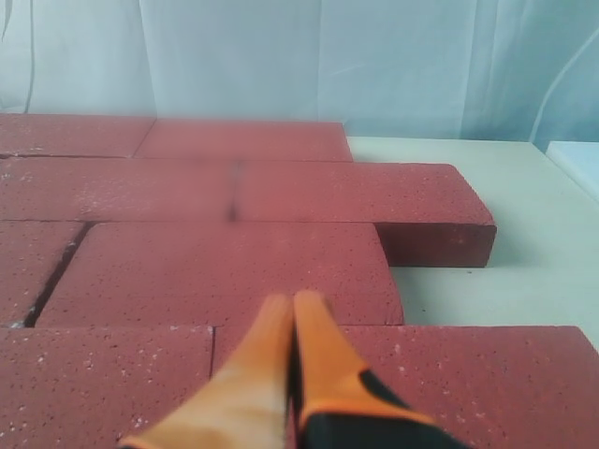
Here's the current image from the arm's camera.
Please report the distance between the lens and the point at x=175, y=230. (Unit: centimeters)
about 38.2 centimetres
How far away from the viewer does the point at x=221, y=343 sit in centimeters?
about 28.4 centimetres
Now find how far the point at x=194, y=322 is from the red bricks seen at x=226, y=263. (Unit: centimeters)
about 6.0 centimetres
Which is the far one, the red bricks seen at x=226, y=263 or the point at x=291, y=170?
the point at x=291, y=170
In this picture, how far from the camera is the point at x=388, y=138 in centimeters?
about 69.4 centimetres
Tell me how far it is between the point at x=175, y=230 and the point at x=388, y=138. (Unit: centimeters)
about 41.0 centimetres
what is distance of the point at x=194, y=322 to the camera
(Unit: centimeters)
about 30.0 centimetres
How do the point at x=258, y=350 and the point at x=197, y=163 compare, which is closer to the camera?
the point at x=258, y=350
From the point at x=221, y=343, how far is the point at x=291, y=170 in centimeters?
about 23.5 centimetres
